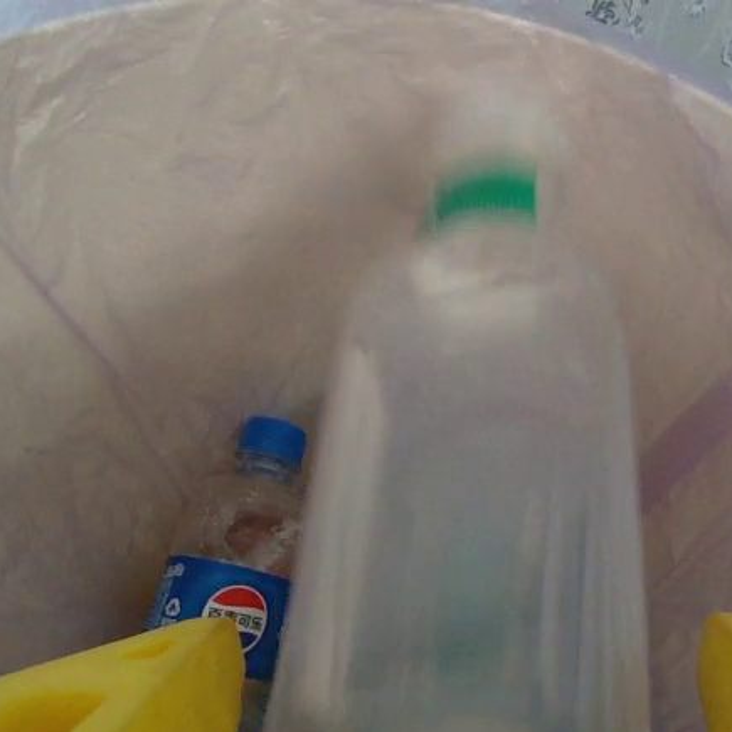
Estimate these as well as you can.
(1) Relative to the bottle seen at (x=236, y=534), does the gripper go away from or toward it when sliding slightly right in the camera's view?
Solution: Away from.
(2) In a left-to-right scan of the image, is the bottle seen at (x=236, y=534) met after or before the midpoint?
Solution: Before.
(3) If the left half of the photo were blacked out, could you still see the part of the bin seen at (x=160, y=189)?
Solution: No.
